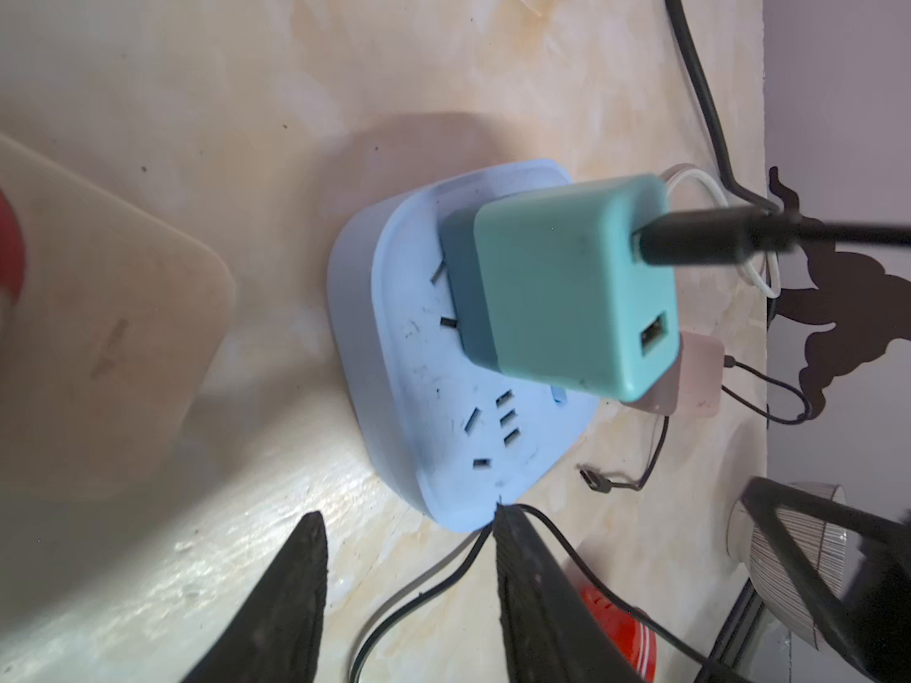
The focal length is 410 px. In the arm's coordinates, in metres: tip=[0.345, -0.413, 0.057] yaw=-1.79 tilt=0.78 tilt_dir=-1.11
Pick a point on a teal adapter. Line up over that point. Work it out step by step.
Teal adapter: pixel (571, 291)
Where the gripper would land: (328, 481)
Offset right in the image: about 0.018 m
Offset up in the image: about 0.053 m
Image right, in the arm's axes = (cos(yaw), sin(yaw)) = (cos(-1.79), sin(-1.79)) = (-0.217, -0.976)
Image up, in the arm's axes = (-sin(yaw), cos(yaw)) = (0.976, -0.217)
Move = offset right * image right + offset up * image up = 0.018 * (-0.217, -0.976) + 0.053 * (0.976, -0.217) = (0.048, -0.029) m
Goal = tip + move = (0.345, -0.413) + (0.048, -0.029) = (0.393, -0.442) m
Distance to move = sqrt(0.048^2 + (-0.029)^2) = 0.056 m
Lined up already (within 0.02 m)? 0.056 >= 0.02, so no
